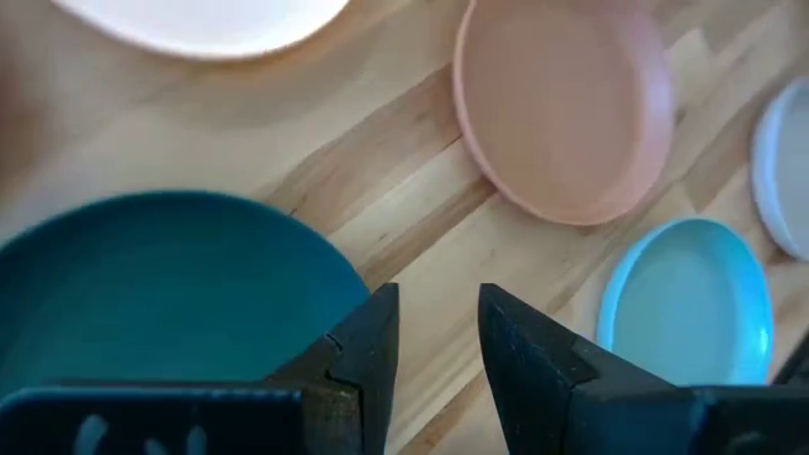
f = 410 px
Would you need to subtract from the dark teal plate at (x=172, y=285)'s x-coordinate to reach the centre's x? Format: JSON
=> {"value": "no"}
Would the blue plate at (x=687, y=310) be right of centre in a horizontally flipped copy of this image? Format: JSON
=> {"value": "no"}
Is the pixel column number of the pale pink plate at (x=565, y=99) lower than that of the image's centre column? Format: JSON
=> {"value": "no"}
